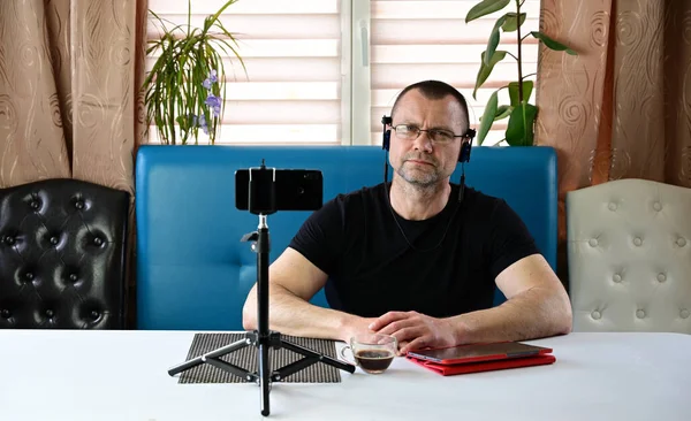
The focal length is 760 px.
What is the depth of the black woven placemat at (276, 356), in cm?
137.8
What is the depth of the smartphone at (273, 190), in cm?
123.7
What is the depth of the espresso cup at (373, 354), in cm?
133.2
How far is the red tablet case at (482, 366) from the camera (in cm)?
135.2
